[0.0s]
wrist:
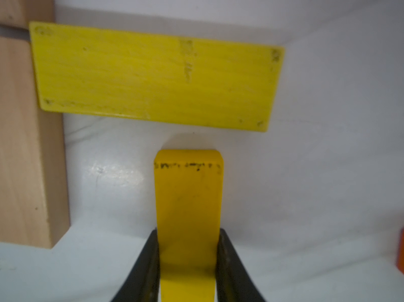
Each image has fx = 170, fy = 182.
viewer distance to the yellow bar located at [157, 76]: 59 mm
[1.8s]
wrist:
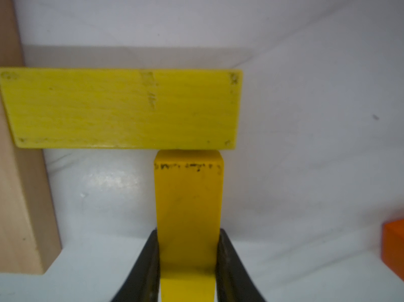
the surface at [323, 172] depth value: 93 mm
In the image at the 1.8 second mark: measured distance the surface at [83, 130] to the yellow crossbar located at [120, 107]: 18 mm
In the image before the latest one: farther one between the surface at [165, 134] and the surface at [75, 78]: the surface at [165, 134]
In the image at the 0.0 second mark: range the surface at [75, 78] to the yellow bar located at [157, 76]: 30 mm
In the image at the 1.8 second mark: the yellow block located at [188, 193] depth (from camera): 72 mm
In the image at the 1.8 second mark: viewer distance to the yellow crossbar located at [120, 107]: 60 mm
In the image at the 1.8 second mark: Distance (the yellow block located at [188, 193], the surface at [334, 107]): 76 mm
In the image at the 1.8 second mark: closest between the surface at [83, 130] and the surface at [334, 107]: the surface at [83, 130]
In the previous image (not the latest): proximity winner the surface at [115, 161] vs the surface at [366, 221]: the surface at [115, 161]
